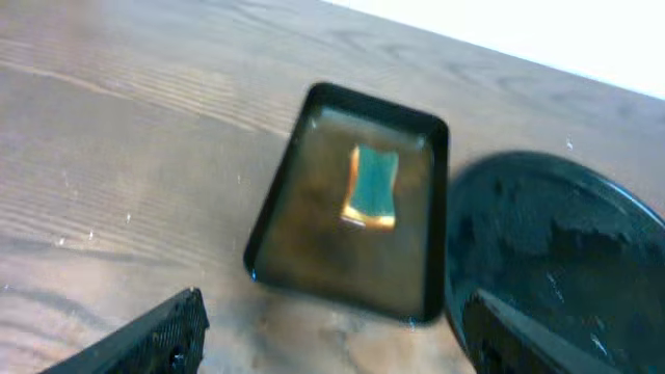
How far past the fingertips, in the pointing direction, is the smaller rectangular black tray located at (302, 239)? -> 22.1 cm
For alignment with the smaller rectangular black tray, is a rightward move of the end effector required? -> no
